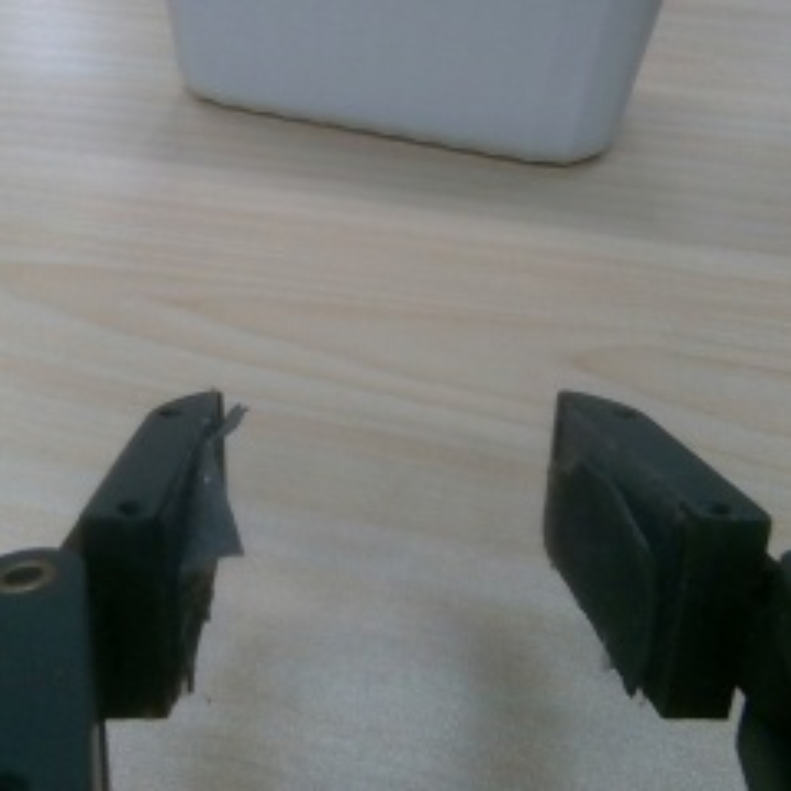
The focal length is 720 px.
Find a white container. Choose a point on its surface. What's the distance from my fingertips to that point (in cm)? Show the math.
Where the fingertips would meet: pixel (378, 436), depth ≈ 11.2 cm
White container: pixel (489, 74), depth ≈ 20.0 cm
Forward = object depth - fingertip depth = 20.0 - 11.2 = 8.8 cm
Right of the fingertips ≈ 3.8 cm
Down from the fingertips ≈ -9.7 cm
Straight-line distance = √(forward² + right² + down²) = √(8.8² + 3.8² + (-9.7)²) = 13.6 cm
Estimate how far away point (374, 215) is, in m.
0.201
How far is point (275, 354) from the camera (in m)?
0.166
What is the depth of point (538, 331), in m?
0.171
